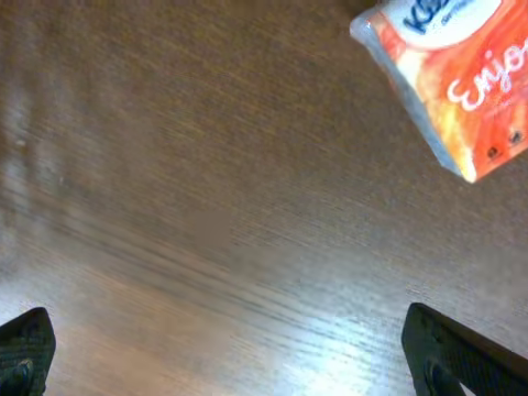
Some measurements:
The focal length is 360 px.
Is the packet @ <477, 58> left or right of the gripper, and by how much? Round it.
About 8 cm to the right, I think.
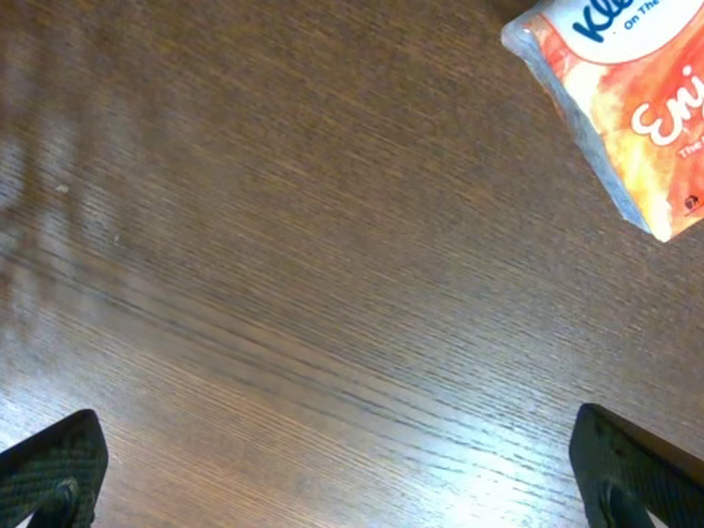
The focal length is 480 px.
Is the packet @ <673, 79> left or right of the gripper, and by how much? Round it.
About 8 cm to the right, I think.
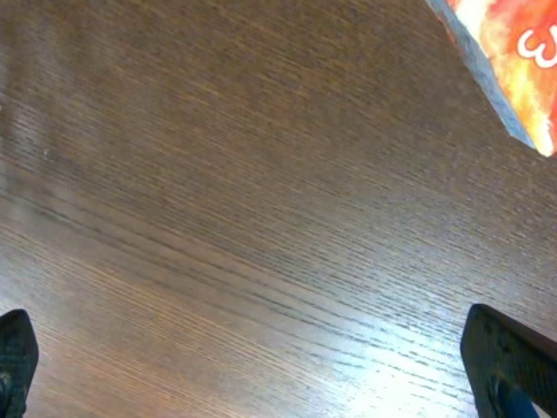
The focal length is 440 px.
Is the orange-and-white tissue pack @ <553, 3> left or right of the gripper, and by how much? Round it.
About 8 cm to the right, I think.
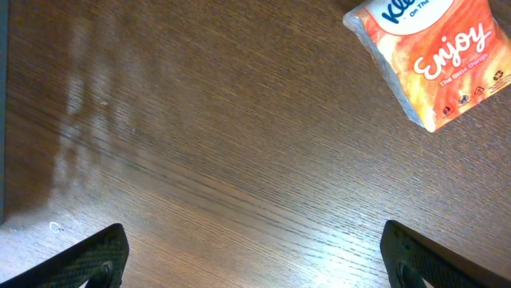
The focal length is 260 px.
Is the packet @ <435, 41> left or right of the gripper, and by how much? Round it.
About 8 cm to the right, I think.
